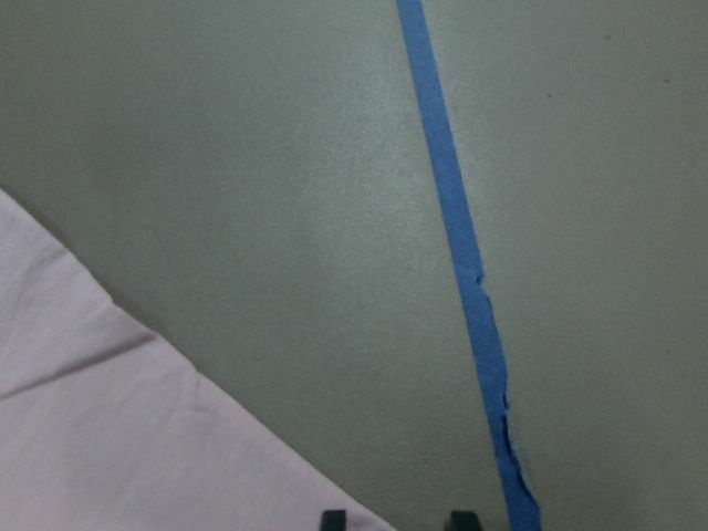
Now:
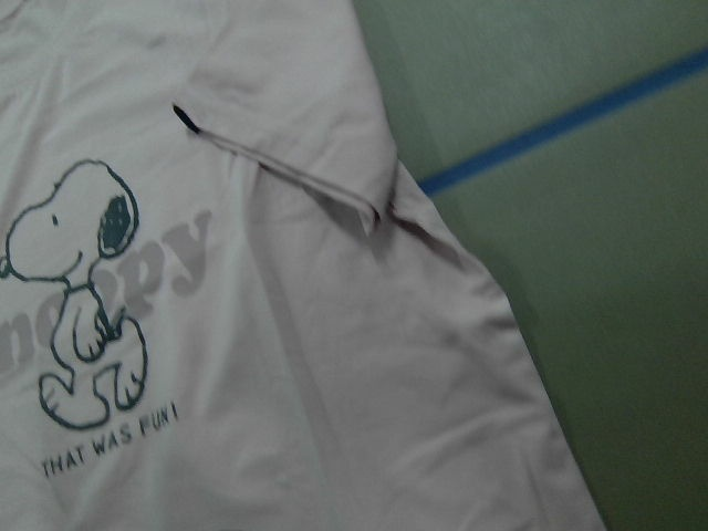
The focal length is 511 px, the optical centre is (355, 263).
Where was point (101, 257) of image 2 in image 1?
out of view
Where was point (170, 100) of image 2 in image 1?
out of view
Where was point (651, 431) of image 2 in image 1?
out of view
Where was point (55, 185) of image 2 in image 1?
out of view
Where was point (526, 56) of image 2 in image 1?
out of view
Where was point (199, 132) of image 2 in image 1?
out of view
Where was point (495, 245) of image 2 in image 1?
out of view
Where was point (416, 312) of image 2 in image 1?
out of view
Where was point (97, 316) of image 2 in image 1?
out of view
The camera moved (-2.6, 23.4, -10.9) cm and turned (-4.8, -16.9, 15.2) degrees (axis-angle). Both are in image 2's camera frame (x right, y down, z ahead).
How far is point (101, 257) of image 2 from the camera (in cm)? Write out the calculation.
In image 1: out of view, so can't triangulate
Depth by eye: about 32.3 cm
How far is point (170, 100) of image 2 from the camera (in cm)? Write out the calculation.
In image 1: out of view, so can't triangulate
Depth by eye: about 32.4 cm
